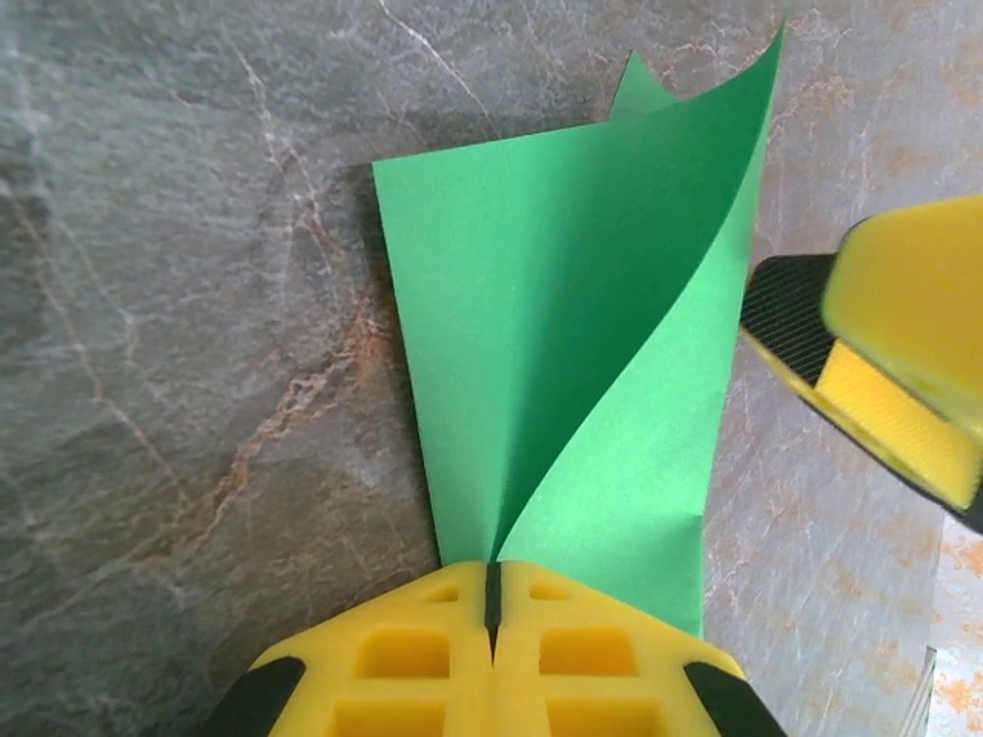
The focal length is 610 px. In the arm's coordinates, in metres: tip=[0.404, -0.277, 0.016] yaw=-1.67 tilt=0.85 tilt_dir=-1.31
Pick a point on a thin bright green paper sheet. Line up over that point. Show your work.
Thin bright green paper sheet: at (569, 264)
Spot straight below the gripper: (475, 585)
Error right in the picture ≈ 0.013 m
Error up in the picture ≈ 0.051 m
Picture right, in the arm's axes = (cos(yaw), sin(yaw)) = (cos(-1.67), sin(-1.67)) = (-0.099, -0.995)
Picture up, in the arm's axes = (-sin(yaw), cos(yaw)) = (0.995, -0.099)
Move = error right × picture right + error up × picture up = 0.013 × (-0.099, -0.995) + 0.051 × (0.995, -0.099) = (0.049, -0.018) m
Target = tip + move = (0.404, -0.277) + (0.049, -0.018) = (0.453, -0.295) m
Distance to move = √(0.049² + (-0.018)²) = 0.052 m
Lined up already (within 0.02 m)? 0.052 ≥ 0.02, so no
